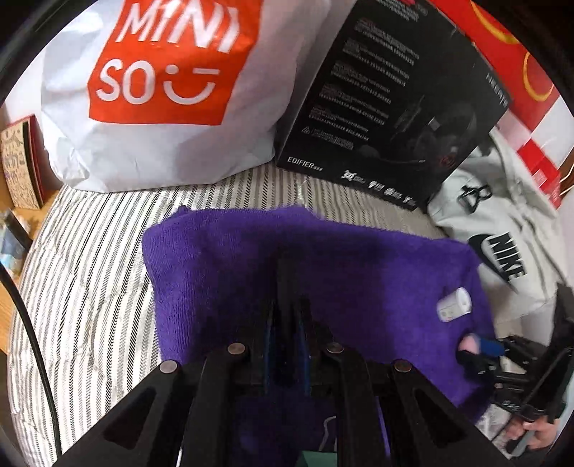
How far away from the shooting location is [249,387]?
0.205 ft

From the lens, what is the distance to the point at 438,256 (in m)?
0.20

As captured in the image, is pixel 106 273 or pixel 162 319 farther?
pixel 106 273

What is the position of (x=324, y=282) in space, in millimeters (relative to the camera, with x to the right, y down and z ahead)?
(30, 25, 162)

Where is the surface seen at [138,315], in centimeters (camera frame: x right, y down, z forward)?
(-9.3, 4.2, 11.4)

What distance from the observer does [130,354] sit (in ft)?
0.33

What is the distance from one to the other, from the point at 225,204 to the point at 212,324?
107 millimetres

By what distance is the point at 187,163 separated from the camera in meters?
0.14

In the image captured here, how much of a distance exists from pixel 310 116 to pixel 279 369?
0.638 feet

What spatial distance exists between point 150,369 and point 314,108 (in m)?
0.23

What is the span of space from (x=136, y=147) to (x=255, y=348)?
0.13 m

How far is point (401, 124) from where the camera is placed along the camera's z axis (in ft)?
0.55

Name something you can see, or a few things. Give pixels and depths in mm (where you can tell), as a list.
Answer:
- white Miniso bag (164, 93): 75 mm
- wooden side table (5, 316)

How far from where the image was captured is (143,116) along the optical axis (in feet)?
0.27

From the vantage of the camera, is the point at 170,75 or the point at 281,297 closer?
the point at 170,75

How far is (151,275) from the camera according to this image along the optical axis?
0.341 feet

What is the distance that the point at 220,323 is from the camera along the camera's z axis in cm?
11.0

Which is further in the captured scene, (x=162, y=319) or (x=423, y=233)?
(x=423, y=233)
